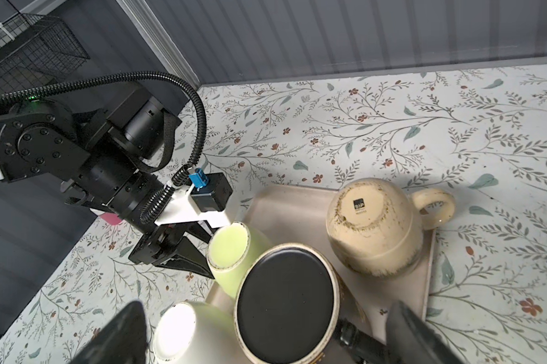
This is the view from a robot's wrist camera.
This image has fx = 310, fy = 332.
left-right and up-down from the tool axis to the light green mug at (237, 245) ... Left: 4 cm, down: 16 cm
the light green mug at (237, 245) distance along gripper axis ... 20 cm
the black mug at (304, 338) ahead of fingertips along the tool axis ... 9 cm
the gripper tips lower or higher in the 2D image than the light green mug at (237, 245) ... Lower
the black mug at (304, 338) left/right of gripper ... Right
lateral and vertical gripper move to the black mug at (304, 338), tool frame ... Right: 3 cm, down: 14 cm
